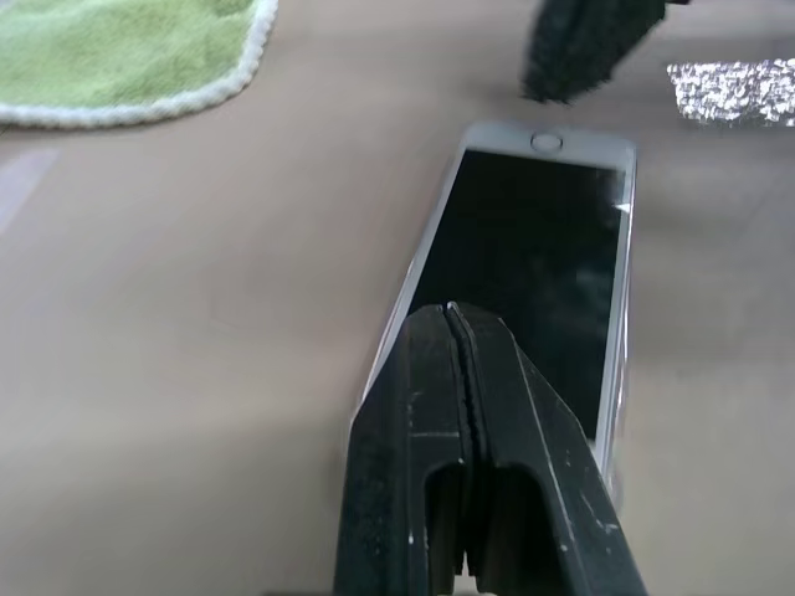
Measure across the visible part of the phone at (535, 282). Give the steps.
Real span ≈ 5.7 cm
Opposite edges: (420, 241), (627, 315)
Apparent span = sqrt((627 - 420)^2 + (315 - 241)^2) = 220 px
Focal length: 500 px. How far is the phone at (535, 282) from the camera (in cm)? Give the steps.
Distance from the camera = focal length * real span / apparent span = 500 * 5.7 / 220 = 13.0 cm
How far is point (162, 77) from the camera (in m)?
0.203
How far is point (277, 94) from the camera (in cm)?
20.2
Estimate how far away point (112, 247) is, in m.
0.152
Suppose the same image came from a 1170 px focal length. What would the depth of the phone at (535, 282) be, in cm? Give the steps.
Distance from the camera = focal length * real span / apparent span = 1170 * 5.7 / 220 = 30.3 cm
